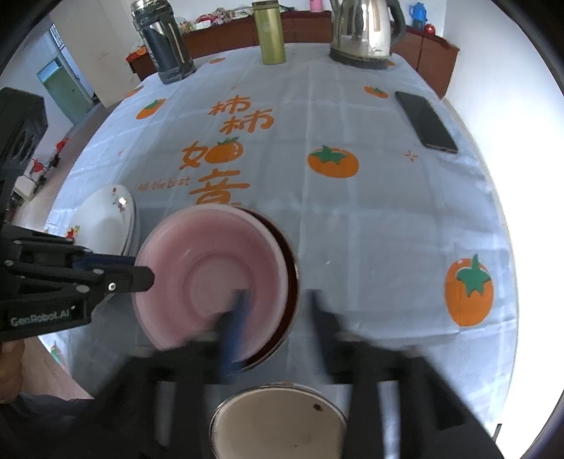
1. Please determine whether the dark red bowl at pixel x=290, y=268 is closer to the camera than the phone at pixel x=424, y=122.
yes
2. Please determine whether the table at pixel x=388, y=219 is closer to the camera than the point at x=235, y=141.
yes
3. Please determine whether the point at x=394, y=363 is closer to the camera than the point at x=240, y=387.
yes
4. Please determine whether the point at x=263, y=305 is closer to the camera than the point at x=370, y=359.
no
